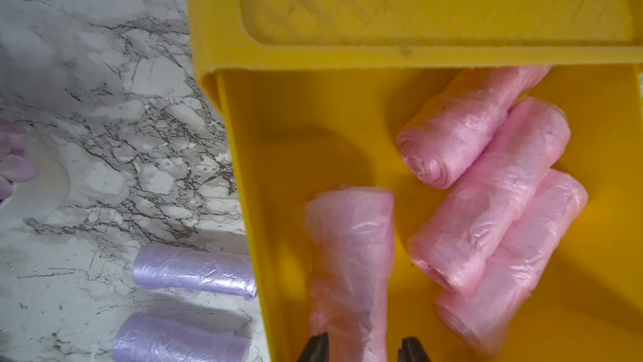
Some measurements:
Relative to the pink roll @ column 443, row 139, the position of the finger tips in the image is lower.
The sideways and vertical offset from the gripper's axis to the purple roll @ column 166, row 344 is 16.3 centimetres to the left and 11.3 centimetres down.
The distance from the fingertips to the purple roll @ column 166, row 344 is 21.5 centimetres.
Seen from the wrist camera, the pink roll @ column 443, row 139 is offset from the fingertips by 4.0 centimetres to the right.
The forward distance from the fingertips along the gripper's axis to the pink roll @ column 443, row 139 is 6.1 centimetres.
